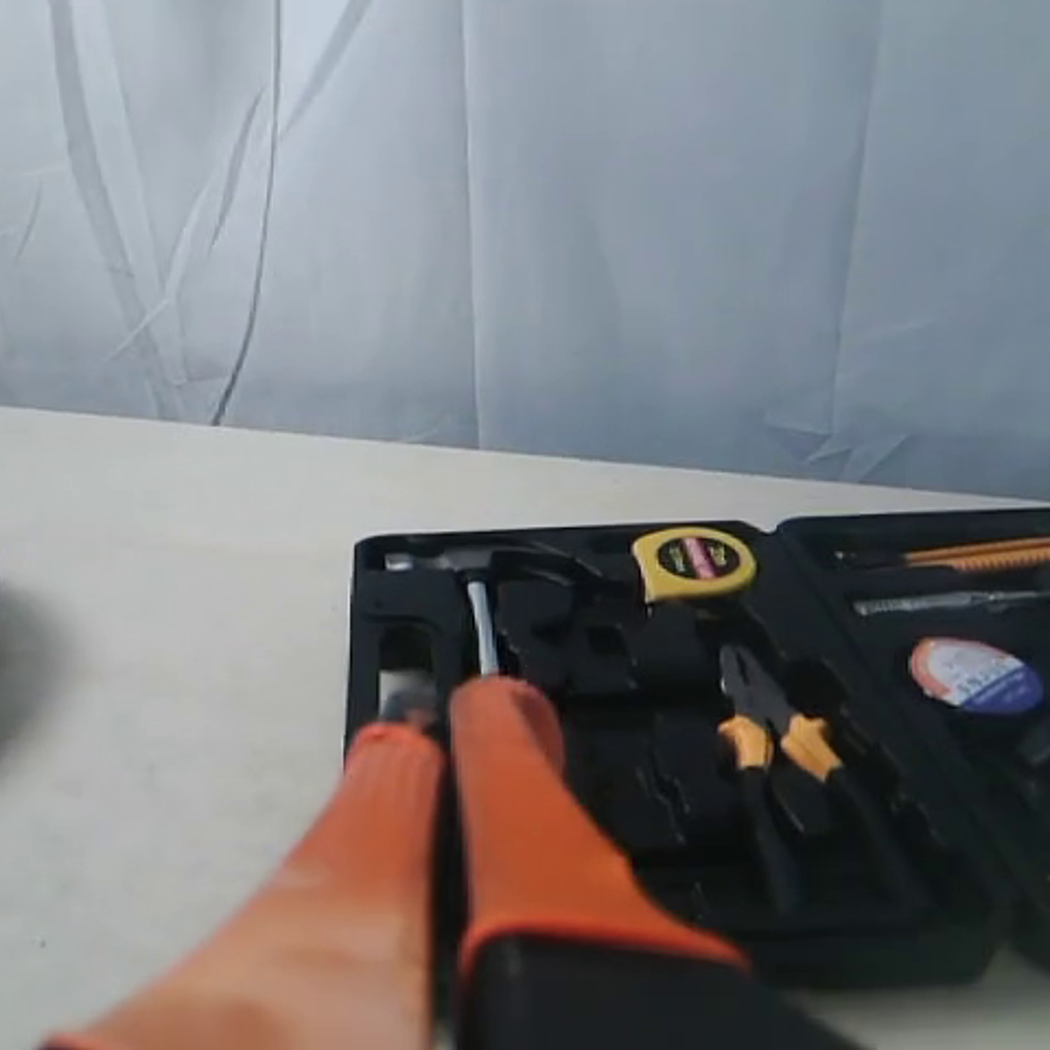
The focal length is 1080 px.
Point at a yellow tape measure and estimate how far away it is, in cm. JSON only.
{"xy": [687, 563], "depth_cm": 53.1}
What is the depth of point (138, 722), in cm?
47.2
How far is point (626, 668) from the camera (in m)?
0.47
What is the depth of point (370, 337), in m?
0.80
